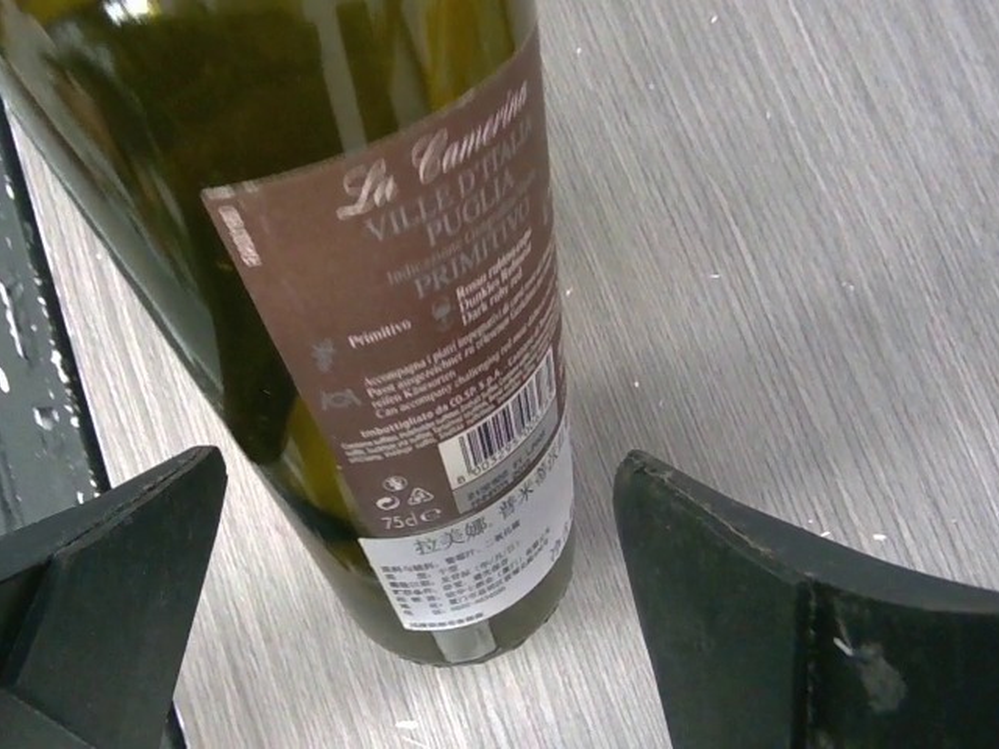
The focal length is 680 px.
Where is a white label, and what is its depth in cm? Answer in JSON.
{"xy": [459, 570], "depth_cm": 13.6}
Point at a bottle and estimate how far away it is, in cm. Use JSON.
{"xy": [294, 144], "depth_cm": 7.5}
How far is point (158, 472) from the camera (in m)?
0.129
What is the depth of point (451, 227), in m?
0.088
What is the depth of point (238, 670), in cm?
28.5
